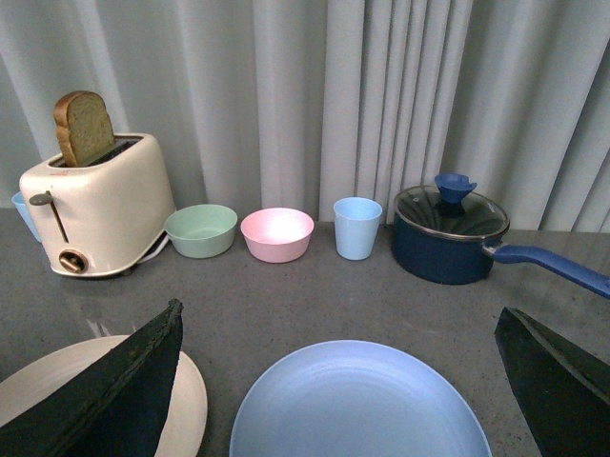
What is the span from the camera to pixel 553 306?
52.0 centimetres

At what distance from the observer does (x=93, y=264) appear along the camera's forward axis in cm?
52.8

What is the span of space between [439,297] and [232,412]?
1.050 ft

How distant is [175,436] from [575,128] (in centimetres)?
71.4

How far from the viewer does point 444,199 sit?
0.583 metres

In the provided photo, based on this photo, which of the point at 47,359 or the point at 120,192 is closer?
the point at 47,359

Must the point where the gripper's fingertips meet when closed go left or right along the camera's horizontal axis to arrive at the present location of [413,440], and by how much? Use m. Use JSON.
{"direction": "right", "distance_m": 0.092}

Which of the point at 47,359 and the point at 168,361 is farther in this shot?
the point at 47,359

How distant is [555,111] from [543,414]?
0.672 metres

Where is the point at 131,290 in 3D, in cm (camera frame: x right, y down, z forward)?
(-24.9, 8.3, 54.1)

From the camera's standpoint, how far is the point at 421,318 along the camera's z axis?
499mm

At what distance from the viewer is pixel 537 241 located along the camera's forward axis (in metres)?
0.688

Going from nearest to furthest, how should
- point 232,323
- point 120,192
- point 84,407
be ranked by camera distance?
point 84,407, point 232,323, point 120,192

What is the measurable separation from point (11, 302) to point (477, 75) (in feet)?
2.535

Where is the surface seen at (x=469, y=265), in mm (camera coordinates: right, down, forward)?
(235, 46, 542)

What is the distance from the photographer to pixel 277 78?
0.583 metres

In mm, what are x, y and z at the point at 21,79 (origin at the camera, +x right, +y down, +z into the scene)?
(-455, -247, 603)

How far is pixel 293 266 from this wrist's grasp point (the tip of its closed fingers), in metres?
0.499

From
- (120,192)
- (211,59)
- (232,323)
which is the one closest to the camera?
(232,323)

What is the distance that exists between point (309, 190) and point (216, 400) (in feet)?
1.413

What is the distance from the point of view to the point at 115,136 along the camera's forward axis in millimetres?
643

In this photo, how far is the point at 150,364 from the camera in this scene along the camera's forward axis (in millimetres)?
80

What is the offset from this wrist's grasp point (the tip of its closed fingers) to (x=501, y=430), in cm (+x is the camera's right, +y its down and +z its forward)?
(18.3, 17.0, 26.4)

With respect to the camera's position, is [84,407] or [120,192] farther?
[120,192]

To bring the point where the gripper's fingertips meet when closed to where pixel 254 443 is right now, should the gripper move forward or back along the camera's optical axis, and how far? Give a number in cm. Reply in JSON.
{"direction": "forward", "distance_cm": 23.2}

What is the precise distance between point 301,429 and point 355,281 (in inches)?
9.93

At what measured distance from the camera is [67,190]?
0.478m
